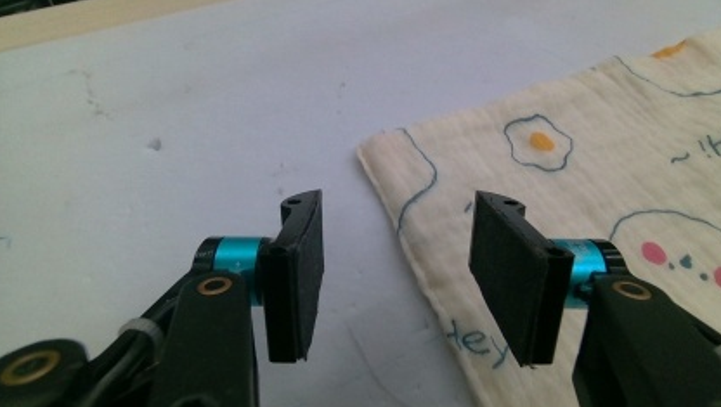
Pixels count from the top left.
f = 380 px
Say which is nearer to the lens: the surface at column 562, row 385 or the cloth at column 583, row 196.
Looks like the surface at column 562, row 385.
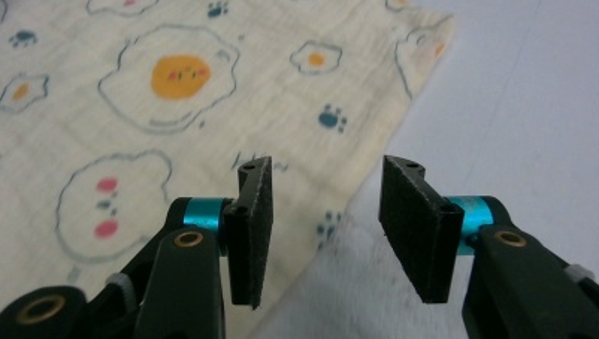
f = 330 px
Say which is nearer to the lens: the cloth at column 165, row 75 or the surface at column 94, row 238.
Looks like the surface at column 94, row 238.
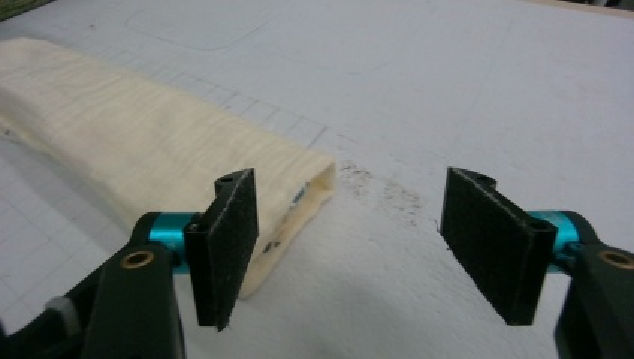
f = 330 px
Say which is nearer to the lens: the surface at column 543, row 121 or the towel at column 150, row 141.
Looks like the towel at column 150, row 141.
